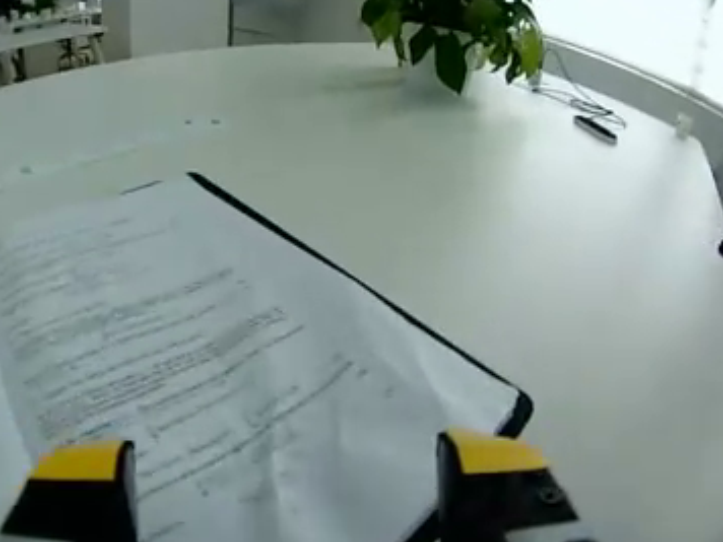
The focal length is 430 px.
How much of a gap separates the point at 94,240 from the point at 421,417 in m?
0.221

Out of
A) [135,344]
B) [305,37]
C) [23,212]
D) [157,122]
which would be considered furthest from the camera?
[305,37]

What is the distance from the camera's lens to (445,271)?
0.285 m

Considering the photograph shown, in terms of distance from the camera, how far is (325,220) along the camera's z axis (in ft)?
1.032

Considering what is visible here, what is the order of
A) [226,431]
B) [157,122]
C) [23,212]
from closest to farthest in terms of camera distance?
[226,431]
[23,212]
[157,122]

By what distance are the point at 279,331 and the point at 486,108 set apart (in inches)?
25.84

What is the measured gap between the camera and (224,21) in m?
2.483

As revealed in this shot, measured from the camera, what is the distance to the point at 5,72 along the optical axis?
272.3 cm

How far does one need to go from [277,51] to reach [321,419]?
100.9 cm

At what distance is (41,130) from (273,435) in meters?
0.498

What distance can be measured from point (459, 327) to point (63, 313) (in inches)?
8.56

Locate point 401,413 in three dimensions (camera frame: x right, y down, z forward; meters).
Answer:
(0.018, 0.059, 0.172)

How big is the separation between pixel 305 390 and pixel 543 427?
0.120 m

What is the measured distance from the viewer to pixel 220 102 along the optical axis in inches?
20.99

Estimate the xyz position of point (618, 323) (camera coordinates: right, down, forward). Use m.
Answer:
(0.187, 0.040, 0.268)

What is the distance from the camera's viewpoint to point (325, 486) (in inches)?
5.56

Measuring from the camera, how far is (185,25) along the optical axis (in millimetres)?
2276

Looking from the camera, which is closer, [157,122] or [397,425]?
[397,425]

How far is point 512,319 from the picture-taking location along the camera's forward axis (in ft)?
0.835

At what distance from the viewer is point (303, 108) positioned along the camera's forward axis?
54.7cm

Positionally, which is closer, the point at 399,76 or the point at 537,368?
the point at 537,368

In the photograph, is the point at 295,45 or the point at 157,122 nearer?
the point at 157,122

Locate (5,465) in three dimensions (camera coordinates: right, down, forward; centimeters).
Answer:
(-13.4, 8.2, 11.1)
